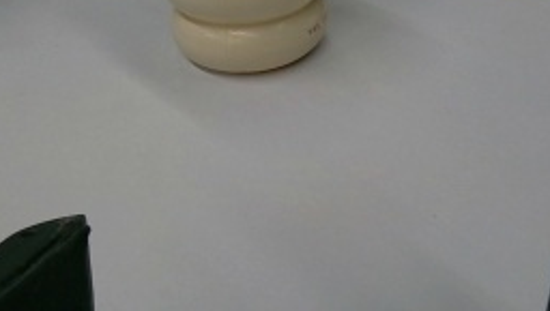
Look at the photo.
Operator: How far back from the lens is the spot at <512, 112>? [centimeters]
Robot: 25.3 centimeters
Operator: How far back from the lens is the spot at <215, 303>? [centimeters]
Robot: 17.9 centimeters
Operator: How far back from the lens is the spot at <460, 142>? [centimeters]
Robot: 23.8 centimeters
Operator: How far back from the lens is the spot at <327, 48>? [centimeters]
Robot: 31.8 centimeters
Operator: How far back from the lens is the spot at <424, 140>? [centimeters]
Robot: 24.1 centimeters
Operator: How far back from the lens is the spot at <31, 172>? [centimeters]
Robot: 24.7 centimeters
